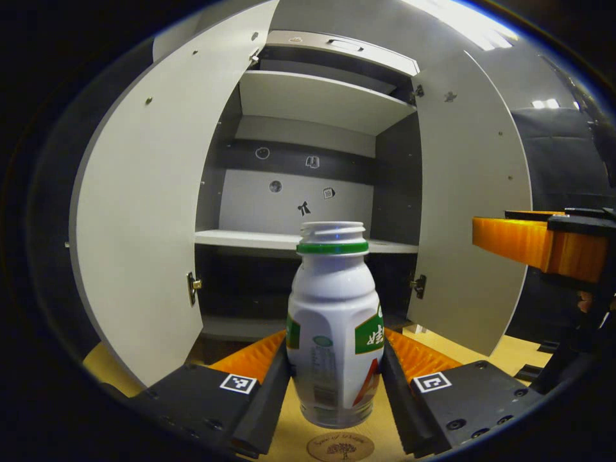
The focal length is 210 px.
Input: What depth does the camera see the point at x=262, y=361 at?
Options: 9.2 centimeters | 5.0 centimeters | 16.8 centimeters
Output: 9.2 centimeters
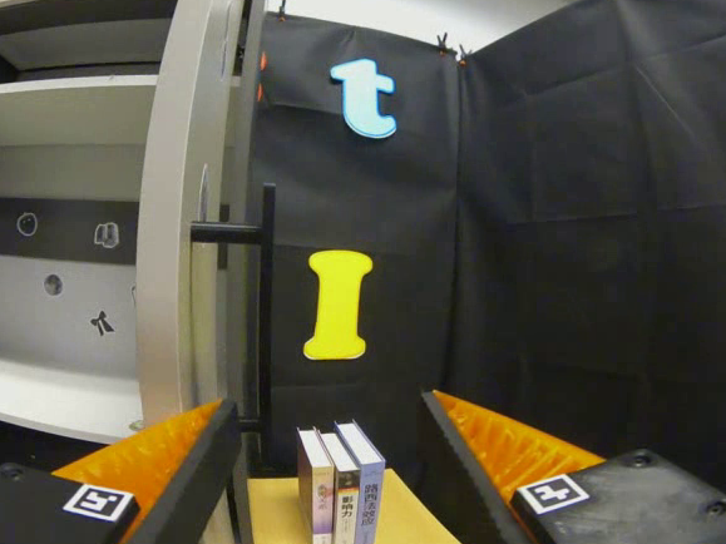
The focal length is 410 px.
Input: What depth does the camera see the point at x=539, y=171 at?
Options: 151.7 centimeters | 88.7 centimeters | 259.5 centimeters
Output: 88.7 centimeters
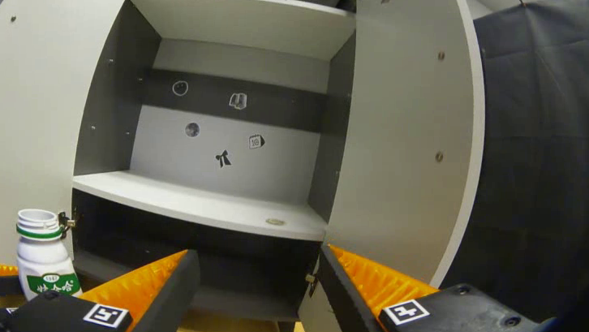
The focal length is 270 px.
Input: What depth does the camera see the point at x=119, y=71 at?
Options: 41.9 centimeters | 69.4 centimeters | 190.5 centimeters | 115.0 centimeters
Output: 41.9 centimeters
